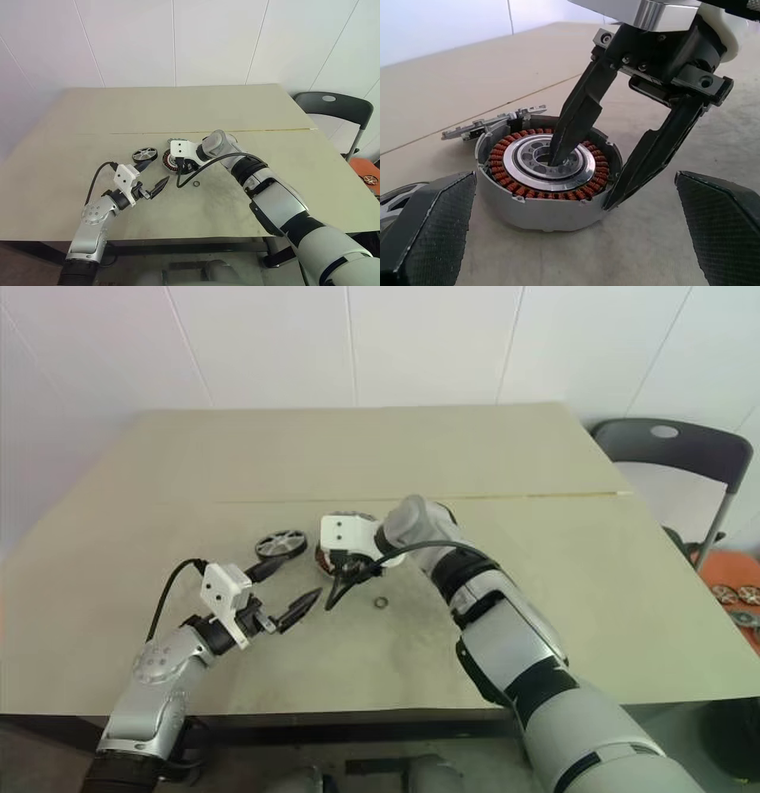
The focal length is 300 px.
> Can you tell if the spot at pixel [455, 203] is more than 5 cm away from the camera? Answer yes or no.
Yes
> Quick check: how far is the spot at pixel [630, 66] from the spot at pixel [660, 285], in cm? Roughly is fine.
My estimate is 11 cm.
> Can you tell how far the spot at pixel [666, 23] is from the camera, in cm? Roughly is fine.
I'd estimate 11 cm.
